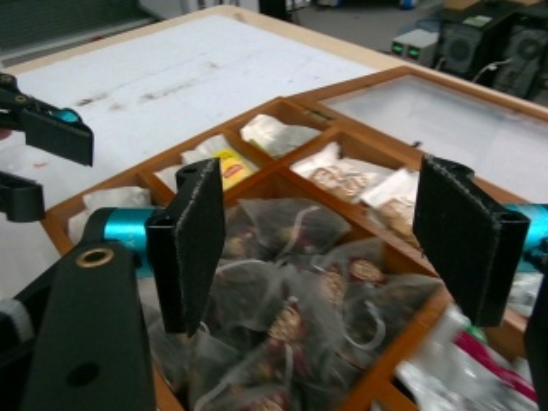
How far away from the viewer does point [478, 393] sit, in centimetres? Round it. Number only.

14

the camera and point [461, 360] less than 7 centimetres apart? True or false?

False.

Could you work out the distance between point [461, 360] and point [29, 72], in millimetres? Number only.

575

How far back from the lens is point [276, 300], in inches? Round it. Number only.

7

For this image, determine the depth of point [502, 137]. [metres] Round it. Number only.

0.32

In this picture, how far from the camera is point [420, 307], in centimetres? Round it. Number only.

16

